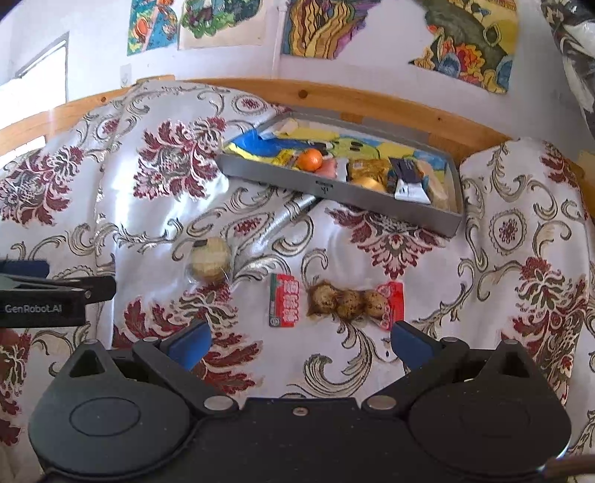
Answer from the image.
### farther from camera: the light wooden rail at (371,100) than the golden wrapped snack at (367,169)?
yep

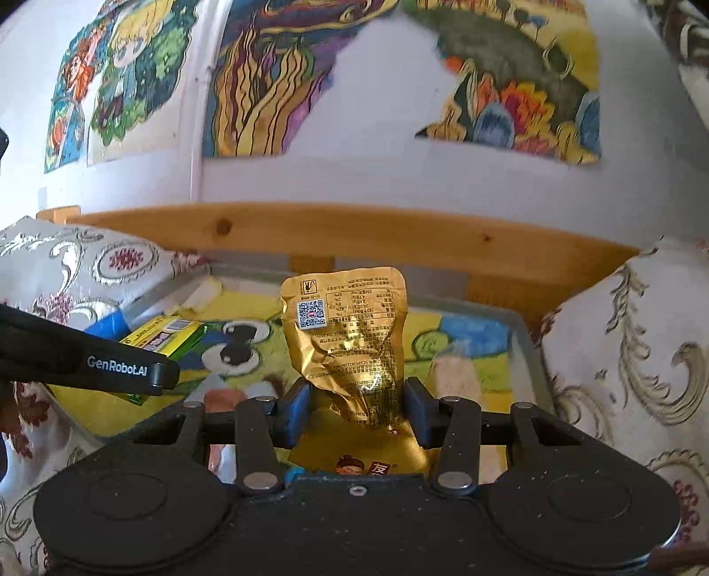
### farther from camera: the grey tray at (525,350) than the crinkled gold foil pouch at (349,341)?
yep

